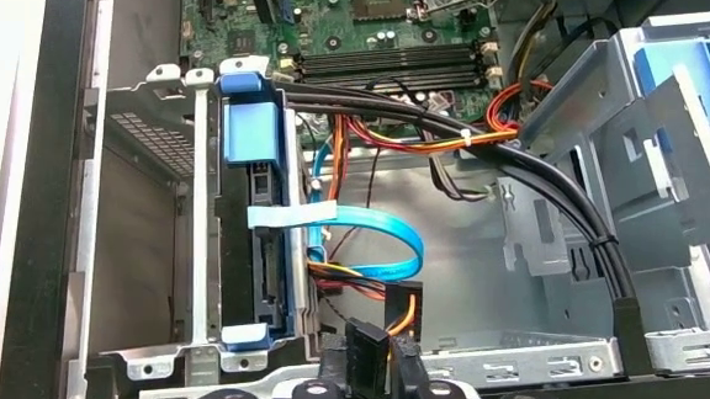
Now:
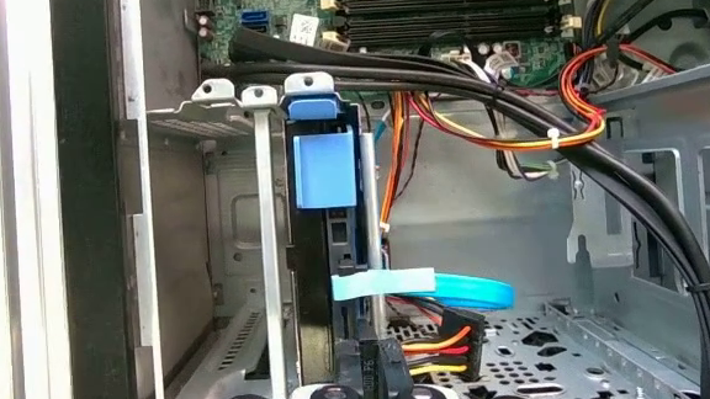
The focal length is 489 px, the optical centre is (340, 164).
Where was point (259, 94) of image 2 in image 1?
[199, 74]
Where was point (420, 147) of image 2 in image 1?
[374, 188]
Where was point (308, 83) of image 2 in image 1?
[239, 65]
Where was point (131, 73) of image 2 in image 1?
[99, 56]
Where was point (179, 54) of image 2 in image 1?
hidden
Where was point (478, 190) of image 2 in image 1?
[430, 226]
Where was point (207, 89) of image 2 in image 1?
[159, 72]
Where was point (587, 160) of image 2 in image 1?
[501, 158]
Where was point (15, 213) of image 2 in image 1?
out of view
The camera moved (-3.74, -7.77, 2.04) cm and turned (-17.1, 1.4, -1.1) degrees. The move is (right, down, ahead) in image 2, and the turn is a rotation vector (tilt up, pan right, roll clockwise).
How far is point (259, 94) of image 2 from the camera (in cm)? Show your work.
In image 1: (199, 74)
Lens distortion: small
Corrected for the turn = (199, 74) rotated by (17.1, -1.4, 1.1) degrees = (173, -96)
Parallax in y = -96 - 94 = -190 px
Pixels from centre = -96 - 164 = -260 px
Depth = (focal length * move down - pixels from centre * move ahead) / parallax = (489 * (-7.77) - (-260) * 2.04) / (-190) = (-3799.53 - (-530.4)) / (-190) = -3269.13 / (-190) = 17.2 cm
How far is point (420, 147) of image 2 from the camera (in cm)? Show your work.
In image 1: (374, 188)
Lens distortion: small
Corrected for the turn = (374, 188) rotated by (17.1, -1.4, 1.1) degrees = (364, 40)
Parallax in y = 40 - 147 = -107 px
Pixels from centre = 40 - 164 = -124 px
Depth = (focal length * move down - pixels from centre * move ahead) / parallax = (489 * (-7.77) - (-124) * 2.04) / (-107) = (-3799.53 - (-252.96)) / (-107) = -3546.57 / (-107) = 33.1 cm
